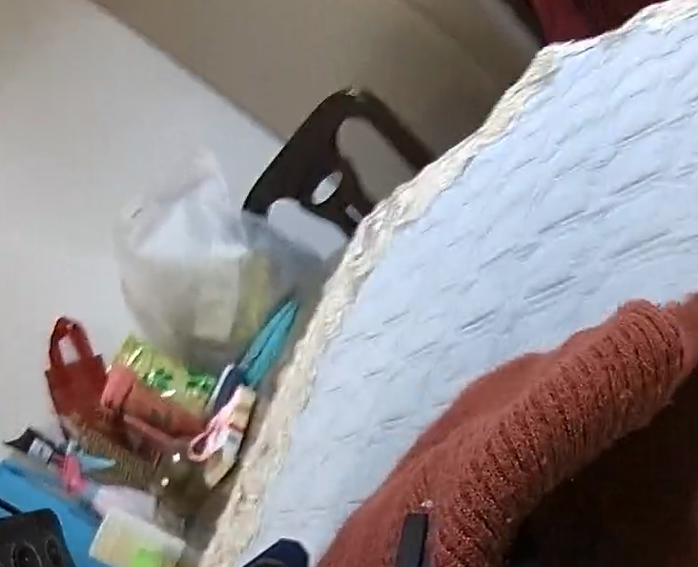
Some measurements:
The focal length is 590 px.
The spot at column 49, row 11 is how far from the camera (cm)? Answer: About 128.8 centimeters from the camera.
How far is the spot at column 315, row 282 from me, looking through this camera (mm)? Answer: Depth: 969 millimeters.
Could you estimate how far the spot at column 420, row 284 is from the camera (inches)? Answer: Roughly 19.9 inches from the viewpoint.
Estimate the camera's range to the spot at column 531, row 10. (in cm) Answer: Its depth is about 105.2 centimeters.
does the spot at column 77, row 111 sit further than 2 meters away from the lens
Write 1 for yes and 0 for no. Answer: 0
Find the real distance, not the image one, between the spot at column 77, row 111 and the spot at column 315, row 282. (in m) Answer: They're about 0.773 meters apart.
